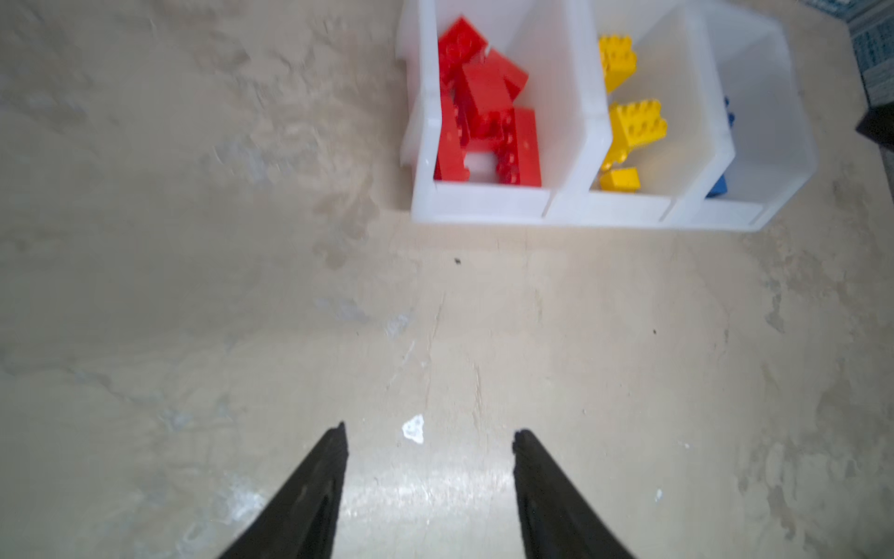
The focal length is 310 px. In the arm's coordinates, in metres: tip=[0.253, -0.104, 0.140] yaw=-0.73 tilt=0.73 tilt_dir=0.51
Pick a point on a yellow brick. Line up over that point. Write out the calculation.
Yellow brick: at (616, 47)
Going straight down, the gripper lands at: (377, 391)
Error right in the image ≈ 0.192 m
Error up in the image ≈ 0.264 m
Image right, in the arm's axes = (cos(yaw), sin(yaw)) = (cos(-0.73), sin(-0.73)) = (0.745, -0.667)
Image up, in the arm's axes = (-sin(yaw), cos(yaw)) = (0.667, 0.745)
Move = error right × image right + error up × image up = 0.192 × (0.745, -0.667) + 0.264 × (0.667, 0.745) = (0.319, 0.069) m
Goal = tip + move = (0.253, -0.104) + (0.319, 0.069) = (0.572, -0.035) m
Distance to move = √(0.319² + 0.069²) = 0.326 m
Lined up already (within 0.02 m)? 0.326 ≥ 0.02, so no
